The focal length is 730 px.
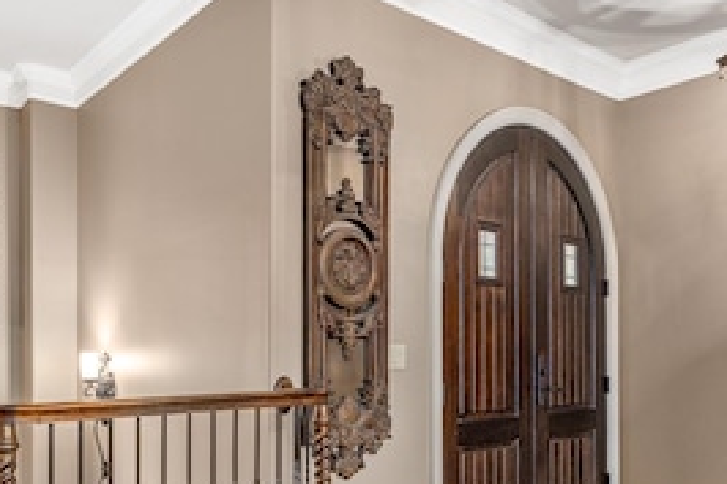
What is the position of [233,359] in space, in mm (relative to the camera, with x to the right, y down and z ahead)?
(-620, 561, 3331)

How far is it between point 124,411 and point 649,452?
12.7 ft

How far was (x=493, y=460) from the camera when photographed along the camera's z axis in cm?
412

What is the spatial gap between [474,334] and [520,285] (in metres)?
0.54

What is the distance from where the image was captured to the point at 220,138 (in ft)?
11.8

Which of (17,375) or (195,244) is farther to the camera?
(17,375)

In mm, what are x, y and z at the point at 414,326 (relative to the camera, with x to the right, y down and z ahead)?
(231, 452, 3760)

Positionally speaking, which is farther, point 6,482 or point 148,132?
point 148,132

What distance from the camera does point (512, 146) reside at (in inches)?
181

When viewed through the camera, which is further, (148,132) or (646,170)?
(646,170)

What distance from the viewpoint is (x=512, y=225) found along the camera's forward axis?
450cm

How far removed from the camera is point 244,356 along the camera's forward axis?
3.26 m

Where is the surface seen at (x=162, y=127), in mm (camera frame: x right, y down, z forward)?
(-1143, -618, 4096)

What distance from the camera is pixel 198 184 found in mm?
3715

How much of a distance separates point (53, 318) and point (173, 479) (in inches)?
72.8

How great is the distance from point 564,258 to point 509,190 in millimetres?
672

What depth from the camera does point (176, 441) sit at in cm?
369

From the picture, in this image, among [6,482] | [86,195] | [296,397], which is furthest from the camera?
[86,195]

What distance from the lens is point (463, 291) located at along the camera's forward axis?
411 centimetres

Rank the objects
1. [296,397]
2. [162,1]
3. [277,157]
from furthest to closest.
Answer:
[162,1] > [277,157] > [296,397]

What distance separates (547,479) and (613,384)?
3.01 ft

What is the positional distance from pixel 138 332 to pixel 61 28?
188 centimetres

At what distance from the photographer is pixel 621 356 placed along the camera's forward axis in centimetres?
512
